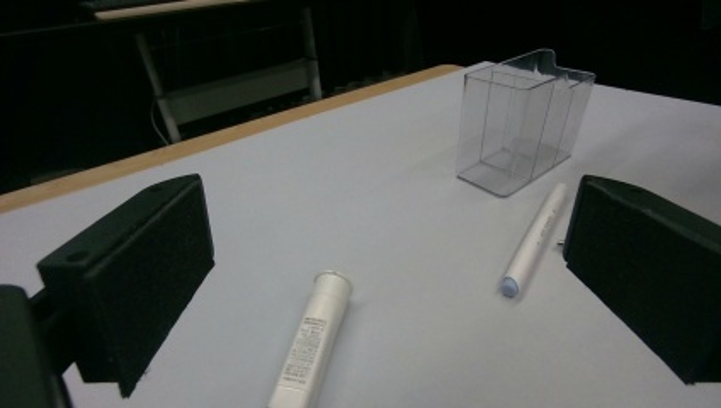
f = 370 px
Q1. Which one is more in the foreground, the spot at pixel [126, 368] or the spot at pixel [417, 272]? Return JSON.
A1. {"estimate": "spot at pixel [126, 368]"}

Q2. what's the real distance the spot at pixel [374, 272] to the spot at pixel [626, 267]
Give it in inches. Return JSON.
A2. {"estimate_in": 8.2}

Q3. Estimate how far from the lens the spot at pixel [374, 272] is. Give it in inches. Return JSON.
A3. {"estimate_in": 10.9}

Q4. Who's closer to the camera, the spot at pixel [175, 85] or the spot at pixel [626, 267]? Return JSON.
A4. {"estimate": "spot at pixel [626, 267]"}

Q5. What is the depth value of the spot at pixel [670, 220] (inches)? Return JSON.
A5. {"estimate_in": 2.6}

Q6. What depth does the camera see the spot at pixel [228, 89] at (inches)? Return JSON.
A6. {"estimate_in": 69.6}

